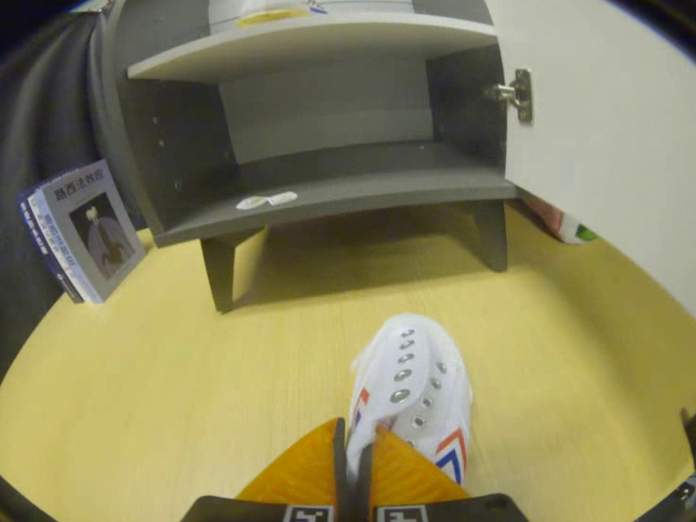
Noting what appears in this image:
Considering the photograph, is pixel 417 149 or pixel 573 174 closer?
pixel 573 174

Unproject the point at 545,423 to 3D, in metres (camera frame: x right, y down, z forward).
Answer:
(0.145, 0.129, 0.161)

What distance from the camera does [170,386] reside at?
0.786 ft

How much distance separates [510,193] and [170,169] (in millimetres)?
332

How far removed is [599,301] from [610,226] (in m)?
0.176

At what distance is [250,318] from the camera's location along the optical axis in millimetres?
317

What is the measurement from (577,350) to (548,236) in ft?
0.803

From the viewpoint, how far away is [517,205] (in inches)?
19.89

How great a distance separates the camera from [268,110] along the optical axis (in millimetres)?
453

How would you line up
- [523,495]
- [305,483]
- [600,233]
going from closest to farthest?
[305,483], [523,495], [600,233]

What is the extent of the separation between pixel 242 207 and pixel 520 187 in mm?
261

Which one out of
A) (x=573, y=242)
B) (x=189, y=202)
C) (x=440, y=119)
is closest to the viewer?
(x=189, y=202)

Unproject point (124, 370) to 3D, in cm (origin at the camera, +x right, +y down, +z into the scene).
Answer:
(-25.6, 12.9, 26.2)

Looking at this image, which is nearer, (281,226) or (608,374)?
(608,374)

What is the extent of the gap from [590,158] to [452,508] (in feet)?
0.761

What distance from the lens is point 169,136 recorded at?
26.0 centimetres

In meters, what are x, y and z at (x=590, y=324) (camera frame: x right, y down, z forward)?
(0.245, 0.063, 0.236)

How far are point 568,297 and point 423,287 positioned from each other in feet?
0.554

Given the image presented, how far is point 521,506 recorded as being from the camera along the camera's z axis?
10.8 cm

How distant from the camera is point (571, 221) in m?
0.361

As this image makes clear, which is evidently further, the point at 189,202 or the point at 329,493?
the point at 189,202

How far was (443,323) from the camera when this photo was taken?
27.2 cm

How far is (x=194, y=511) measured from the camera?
0.048m
